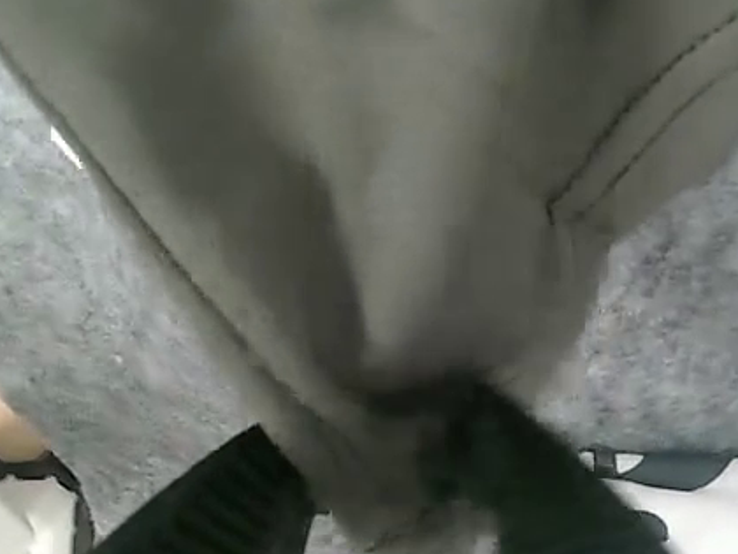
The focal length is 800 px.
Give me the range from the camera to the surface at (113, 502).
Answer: 23.9 cm
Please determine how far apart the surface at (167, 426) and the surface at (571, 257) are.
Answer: 12.4 cm
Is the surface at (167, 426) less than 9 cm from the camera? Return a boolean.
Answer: false
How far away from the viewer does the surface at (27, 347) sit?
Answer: 21.3 cm
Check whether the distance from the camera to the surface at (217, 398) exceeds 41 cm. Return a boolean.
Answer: false
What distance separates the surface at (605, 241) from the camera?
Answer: 14.8 cm
